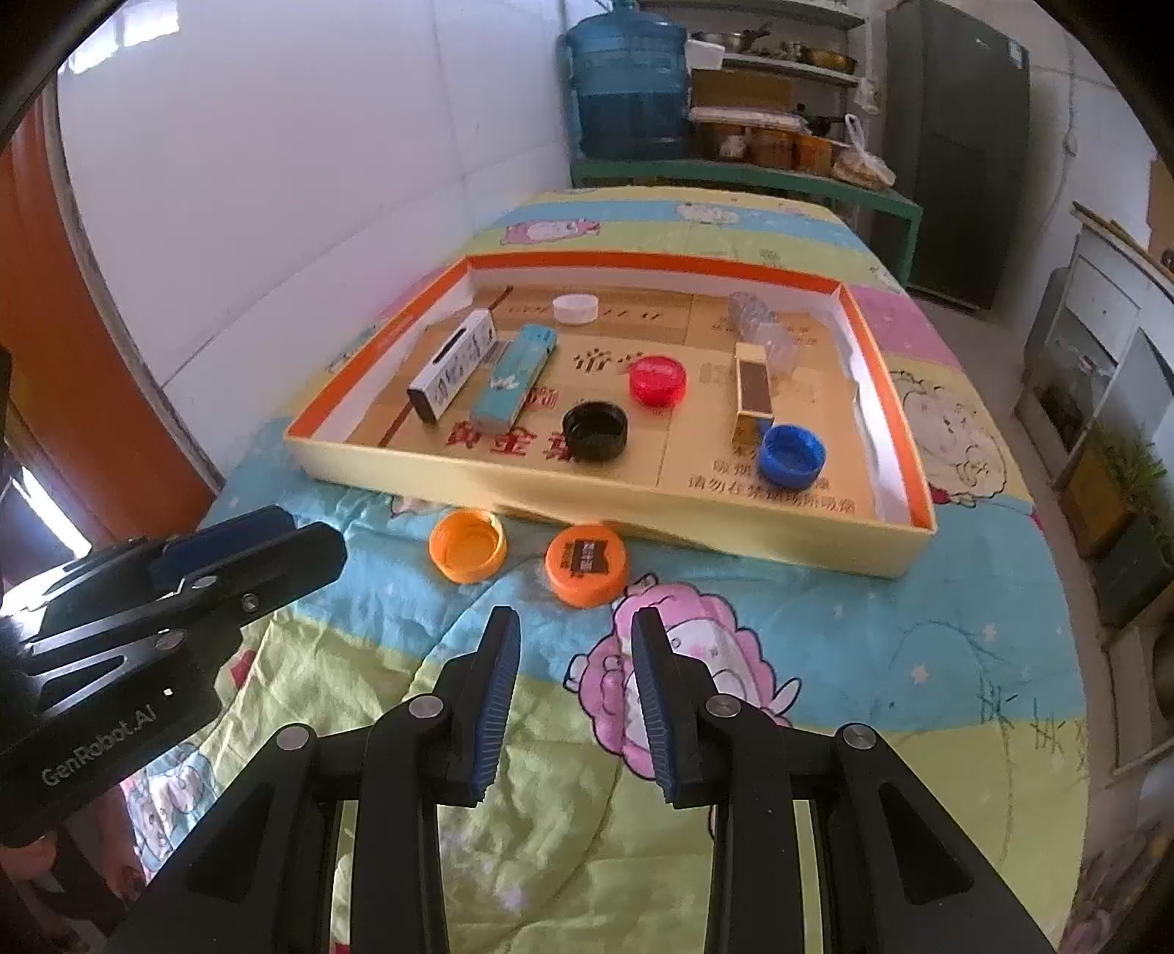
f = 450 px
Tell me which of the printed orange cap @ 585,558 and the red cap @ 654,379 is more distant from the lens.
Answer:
The red cap
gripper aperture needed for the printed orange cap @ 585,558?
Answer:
2.9 cm
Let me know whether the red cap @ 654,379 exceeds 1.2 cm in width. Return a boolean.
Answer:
True
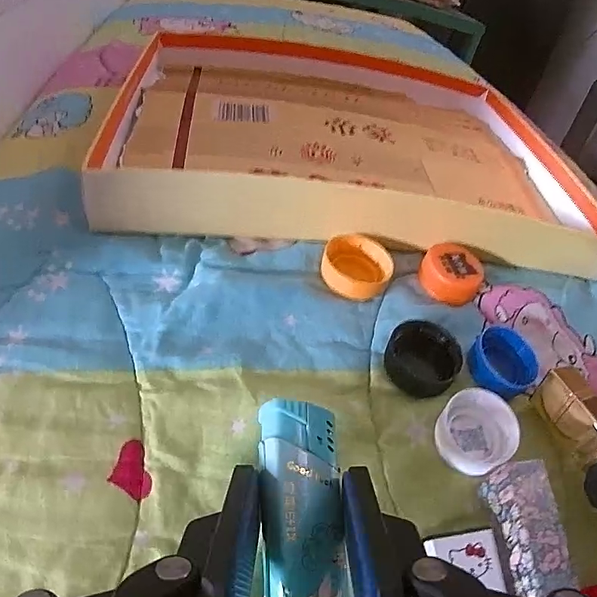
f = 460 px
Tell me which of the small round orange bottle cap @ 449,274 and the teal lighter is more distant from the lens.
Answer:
The small round orange bottle cap
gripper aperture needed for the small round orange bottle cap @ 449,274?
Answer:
3.0 cm
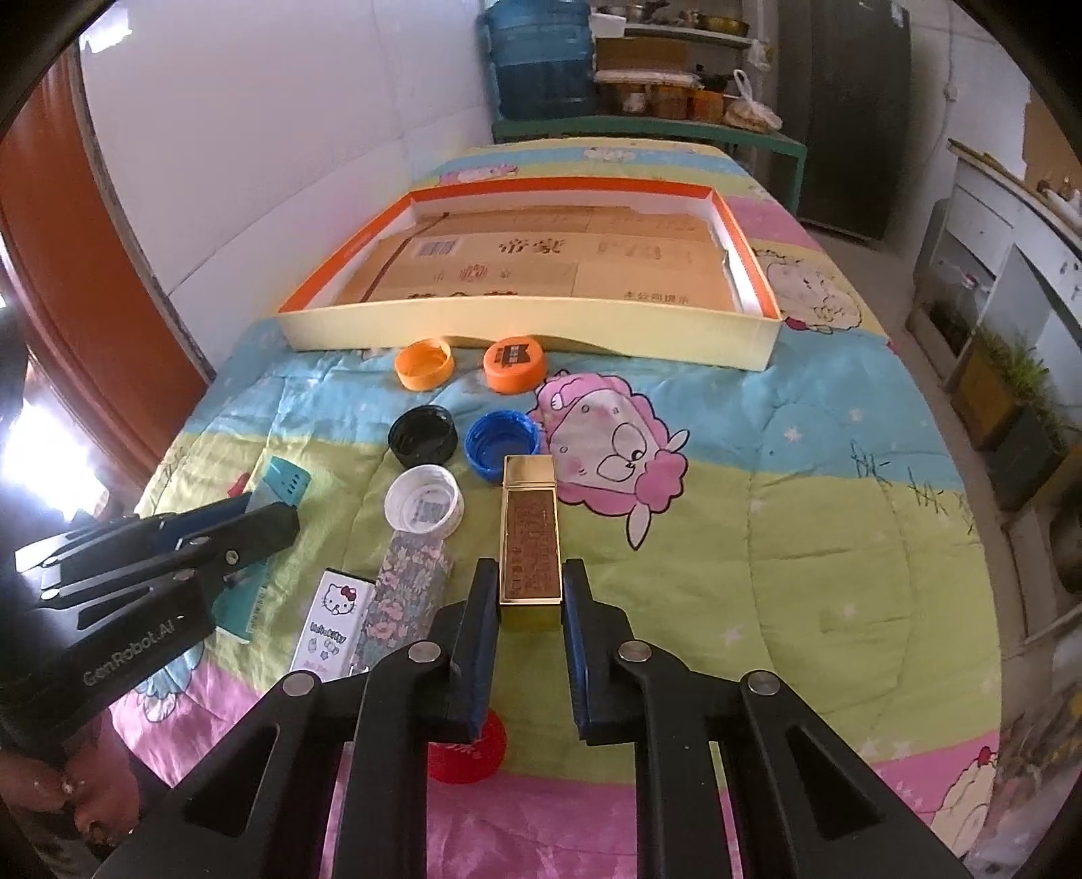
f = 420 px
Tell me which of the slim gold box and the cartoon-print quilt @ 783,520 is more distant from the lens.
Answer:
The cartoon-print quilt
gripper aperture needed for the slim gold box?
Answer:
1.7 cm
